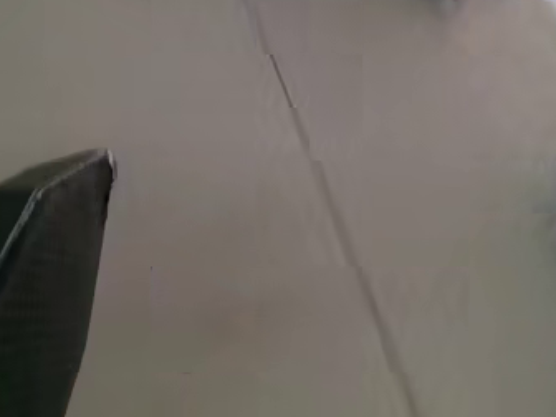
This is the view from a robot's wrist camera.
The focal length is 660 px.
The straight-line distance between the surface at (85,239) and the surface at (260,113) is 185 millimeters.
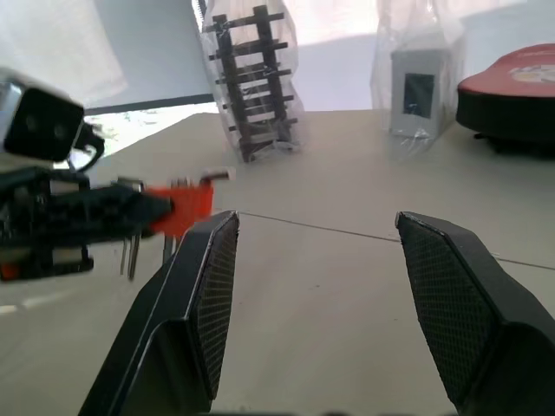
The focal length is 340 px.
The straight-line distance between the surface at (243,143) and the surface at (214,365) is 506 millimeters.
